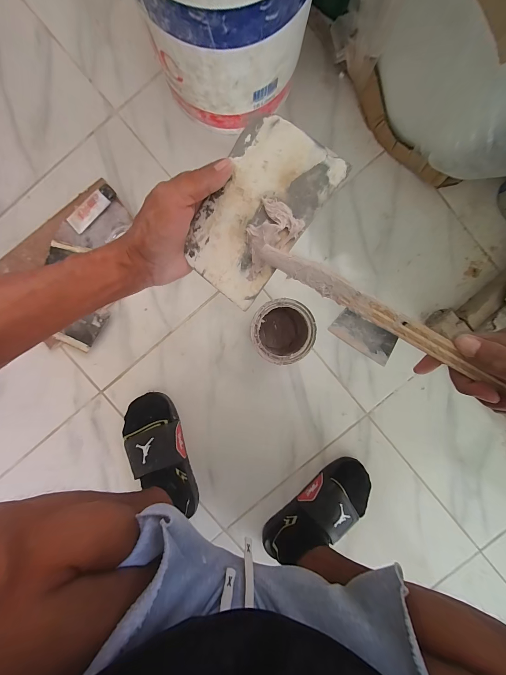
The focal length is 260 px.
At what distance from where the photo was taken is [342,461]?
54.6cm

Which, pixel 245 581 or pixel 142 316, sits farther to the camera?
pixel 142 316

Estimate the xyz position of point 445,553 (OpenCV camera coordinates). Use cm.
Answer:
(42.0, 47.1, 57.1)

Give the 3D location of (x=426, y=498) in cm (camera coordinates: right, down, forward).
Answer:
(37.9, 35.2, 57.3)

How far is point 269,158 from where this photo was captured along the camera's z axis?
0.22m

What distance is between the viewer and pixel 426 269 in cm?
52.5

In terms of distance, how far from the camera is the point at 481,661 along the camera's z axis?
0.720ft

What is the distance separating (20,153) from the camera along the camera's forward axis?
0.52 metres

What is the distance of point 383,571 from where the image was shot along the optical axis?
29.4 centimetres

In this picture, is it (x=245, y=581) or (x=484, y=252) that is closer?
(x=245, y=581)

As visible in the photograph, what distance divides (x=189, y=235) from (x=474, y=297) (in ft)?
1.83

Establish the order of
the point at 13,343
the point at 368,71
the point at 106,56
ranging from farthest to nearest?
the point at 106,56
the point at 368,71
the point at 13,343

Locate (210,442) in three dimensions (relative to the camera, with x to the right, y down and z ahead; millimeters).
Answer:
(-91, 222, 556)

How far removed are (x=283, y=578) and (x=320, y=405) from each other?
0.29 metres

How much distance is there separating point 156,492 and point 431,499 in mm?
578

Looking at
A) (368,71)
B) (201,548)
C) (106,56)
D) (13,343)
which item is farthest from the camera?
(106,56)

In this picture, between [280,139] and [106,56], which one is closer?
[280,139]

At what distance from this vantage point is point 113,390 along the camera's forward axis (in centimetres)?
54.6

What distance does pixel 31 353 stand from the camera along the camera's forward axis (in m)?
0.53

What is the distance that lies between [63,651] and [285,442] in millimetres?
448

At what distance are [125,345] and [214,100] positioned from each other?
46.8 cm

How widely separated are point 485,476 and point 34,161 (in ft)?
3.73

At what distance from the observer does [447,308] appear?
0.52 metres
